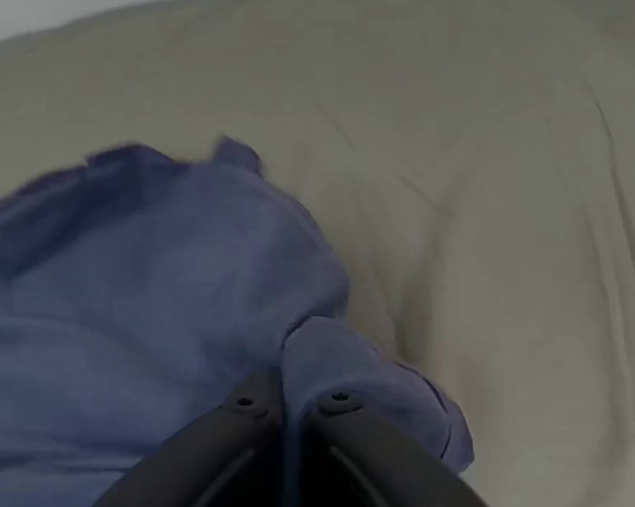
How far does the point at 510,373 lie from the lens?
22.7 cm

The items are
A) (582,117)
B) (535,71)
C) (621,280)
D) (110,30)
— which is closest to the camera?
(621,280)

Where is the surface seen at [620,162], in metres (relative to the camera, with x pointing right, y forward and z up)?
(0.233, 0.306, 0.061)

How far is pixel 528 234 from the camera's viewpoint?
0.279 metres

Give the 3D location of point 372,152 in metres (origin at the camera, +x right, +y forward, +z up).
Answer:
(0.041, 0.339, 0.074)

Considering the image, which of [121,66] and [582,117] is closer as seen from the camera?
[582,117]

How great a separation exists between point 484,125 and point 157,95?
0.301 m

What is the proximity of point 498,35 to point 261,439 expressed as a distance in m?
0.490

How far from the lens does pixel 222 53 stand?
0.457 m

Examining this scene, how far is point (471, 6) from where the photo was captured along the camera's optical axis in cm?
49.6

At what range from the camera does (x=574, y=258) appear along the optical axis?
0.263m

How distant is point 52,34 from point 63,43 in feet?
0.214

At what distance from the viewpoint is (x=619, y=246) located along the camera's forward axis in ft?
0.866

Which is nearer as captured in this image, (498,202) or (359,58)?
(498,202)

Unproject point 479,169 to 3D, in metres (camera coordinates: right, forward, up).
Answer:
(0.116, 0.317, 0.057)

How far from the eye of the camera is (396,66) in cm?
41.4

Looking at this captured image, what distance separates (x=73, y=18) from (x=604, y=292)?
2.686 feet

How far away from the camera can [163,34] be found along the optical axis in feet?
1.665

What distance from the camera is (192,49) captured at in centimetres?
47.1

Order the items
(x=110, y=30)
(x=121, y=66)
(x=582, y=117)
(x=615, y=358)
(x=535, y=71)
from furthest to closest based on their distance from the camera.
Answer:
(x=110, y=30), (x=121, y=66), (x=535, y=71), (x=582, y=117), (x=615, y=358)

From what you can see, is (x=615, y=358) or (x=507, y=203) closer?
(x=615, y=358)

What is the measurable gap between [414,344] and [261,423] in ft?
0.545

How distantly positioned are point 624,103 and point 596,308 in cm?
22.5
